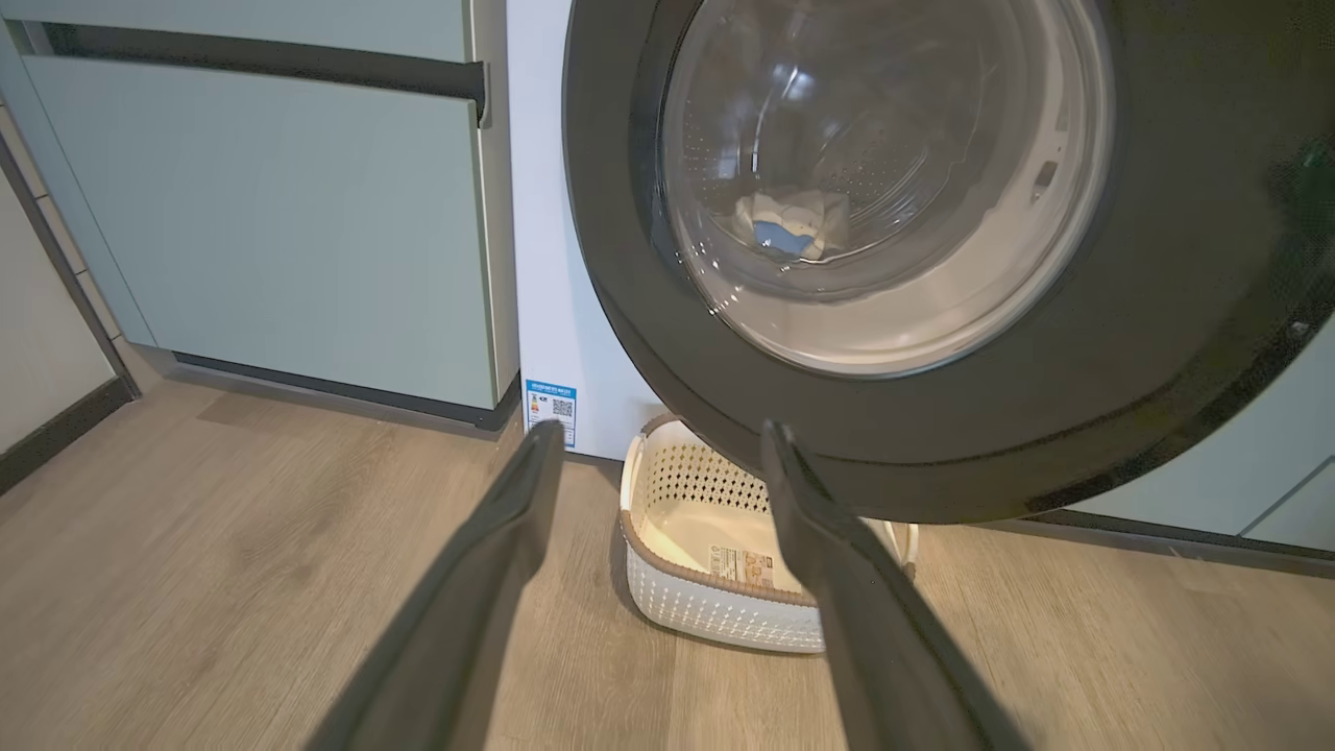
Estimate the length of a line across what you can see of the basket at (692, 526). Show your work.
Actual span: about 24.7 cm
Edge pixels: (648, 425), (744, 645)
Apparent span = sqrt((744 - 648)^2 + (645 - 425)^2) = 240 px
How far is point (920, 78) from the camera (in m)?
0.402
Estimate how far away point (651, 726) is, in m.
0.470
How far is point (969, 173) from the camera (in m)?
0.436
